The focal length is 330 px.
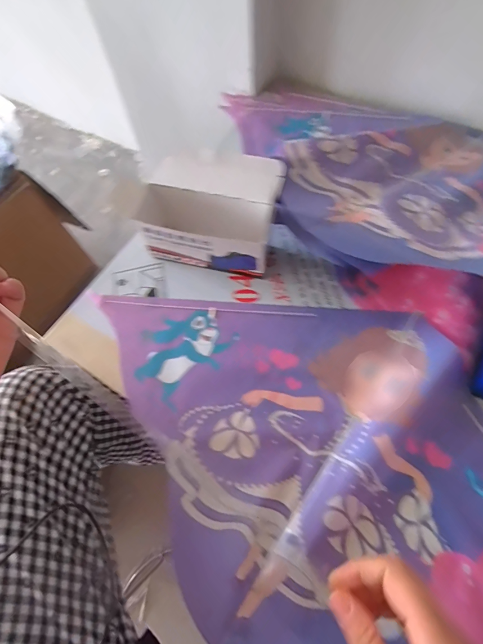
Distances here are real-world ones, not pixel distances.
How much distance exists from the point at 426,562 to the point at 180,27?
1375 mm

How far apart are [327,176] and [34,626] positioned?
0.705 meters

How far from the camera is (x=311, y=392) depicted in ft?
1.616

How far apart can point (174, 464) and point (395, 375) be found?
0.343 m

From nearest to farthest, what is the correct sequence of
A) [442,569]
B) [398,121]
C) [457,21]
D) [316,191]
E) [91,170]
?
[442,569] → [316,191] → [398,121] → [457,21] → [91,170]

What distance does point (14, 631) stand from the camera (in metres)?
0.327

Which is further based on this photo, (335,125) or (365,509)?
(335,125)

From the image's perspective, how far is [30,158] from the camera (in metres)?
1.325

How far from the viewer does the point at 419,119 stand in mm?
668

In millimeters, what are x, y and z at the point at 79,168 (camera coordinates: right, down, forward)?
(-624, -592, 1271)

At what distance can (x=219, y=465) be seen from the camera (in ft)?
1.507

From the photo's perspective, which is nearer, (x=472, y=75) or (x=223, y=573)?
(x=223, y=573)

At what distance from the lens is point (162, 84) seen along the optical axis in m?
1.110

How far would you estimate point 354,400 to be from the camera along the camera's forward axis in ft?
1.582

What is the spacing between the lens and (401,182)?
1.870ft

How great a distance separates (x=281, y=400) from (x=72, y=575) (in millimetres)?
322

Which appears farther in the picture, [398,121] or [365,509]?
[398,121]

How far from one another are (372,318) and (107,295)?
452 mm

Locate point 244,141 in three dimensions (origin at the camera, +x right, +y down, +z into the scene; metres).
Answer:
(0.005, -0.378, 0.690)

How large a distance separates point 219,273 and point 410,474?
418 millimetres

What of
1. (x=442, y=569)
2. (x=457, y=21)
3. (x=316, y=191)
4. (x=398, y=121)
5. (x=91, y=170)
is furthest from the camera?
(x=91, y=170)

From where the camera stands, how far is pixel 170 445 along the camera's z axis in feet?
1.541

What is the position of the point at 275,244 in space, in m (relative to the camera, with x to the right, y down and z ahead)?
(0.061, -0.140, 0.593)
